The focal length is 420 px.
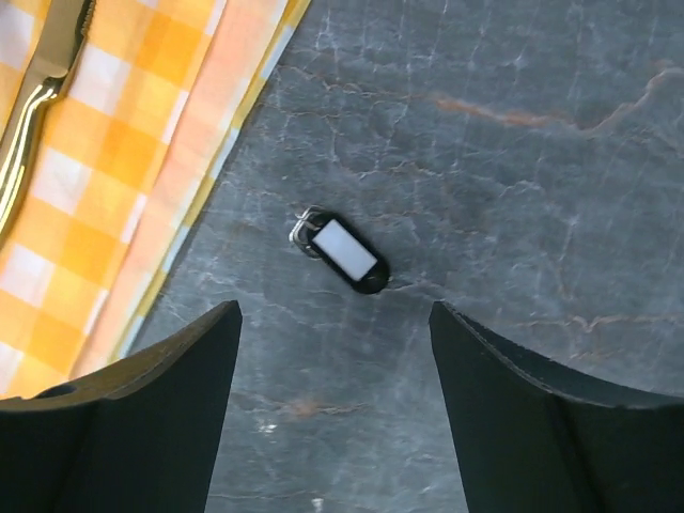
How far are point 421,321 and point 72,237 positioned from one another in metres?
0.178

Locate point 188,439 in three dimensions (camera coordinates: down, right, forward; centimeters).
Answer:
(4.5, -3.7, 10.2)

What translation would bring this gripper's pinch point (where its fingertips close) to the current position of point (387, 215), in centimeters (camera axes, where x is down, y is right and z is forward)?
(-4.1, 2.5, 5.4)

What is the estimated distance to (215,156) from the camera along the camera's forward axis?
19.6cm

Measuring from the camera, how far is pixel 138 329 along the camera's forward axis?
0.212m

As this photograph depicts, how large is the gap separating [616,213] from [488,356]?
0.485 ft

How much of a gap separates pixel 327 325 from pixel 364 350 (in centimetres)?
2.3

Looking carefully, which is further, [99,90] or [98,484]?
[99,90]

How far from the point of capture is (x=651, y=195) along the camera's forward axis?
0.197 meters

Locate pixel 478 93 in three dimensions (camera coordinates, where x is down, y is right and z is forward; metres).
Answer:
(-0.076, 0.064, 0.193)

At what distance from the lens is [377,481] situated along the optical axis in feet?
0.732

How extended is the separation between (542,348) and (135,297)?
0.676 ft

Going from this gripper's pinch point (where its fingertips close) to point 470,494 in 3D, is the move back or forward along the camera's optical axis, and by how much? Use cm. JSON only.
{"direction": "back", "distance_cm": 3.8}

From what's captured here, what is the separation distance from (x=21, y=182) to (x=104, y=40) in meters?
0.079

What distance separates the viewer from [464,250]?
204 mm

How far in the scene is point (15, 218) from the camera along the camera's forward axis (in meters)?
0.206

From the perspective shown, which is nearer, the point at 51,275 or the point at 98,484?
the point at 98,484

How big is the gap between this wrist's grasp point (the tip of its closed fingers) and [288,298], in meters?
0.066

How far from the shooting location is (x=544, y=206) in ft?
0.655

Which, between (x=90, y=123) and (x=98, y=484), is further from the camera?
(x=90, y=123)

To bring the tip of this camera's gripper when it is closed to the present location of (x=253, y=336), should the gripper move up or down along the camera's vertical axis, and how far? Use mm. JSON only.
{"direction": "down", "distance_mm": 20}

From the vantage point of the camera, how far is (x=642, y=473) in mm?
53

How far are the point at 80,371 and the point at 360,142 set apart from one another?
0.183 metres

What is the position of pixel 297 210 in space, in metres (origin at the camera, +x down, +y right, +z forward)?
(-0.023, -0.021, 0.204)

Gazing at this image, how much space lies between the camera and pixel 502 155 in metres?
0.197
